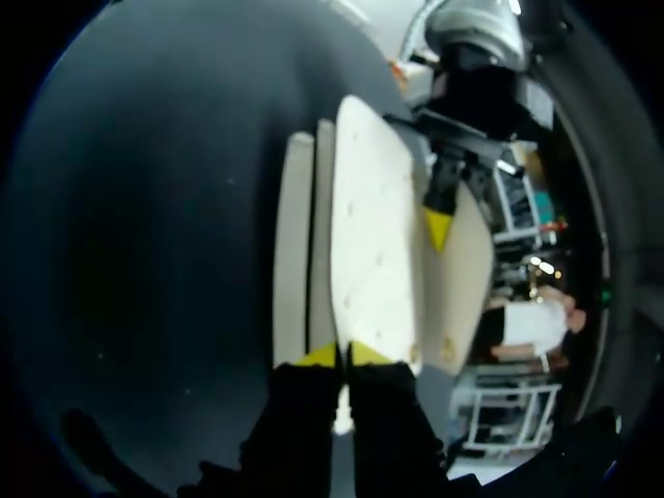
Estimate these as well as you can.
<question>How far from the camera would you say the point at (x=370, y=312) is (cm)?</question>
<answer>Roughly 13.1 cm.</answer>
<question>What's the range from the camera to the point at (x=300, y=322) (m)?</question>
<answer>Roughly 0.140 m.</answer>
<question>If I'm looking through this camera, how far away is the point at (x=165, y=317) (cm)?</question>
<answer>Roughly 8.6 cm.</answer>
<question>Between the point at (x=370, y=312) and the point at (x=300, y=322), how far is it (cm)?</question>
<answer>Roughly 4.7 cm.</answer>
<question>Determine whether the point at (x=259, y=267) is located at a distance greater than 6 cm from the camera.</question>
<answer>Yes.</answer>
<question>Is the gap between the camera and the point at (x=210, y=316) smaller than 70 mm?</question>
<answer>No.</answer>
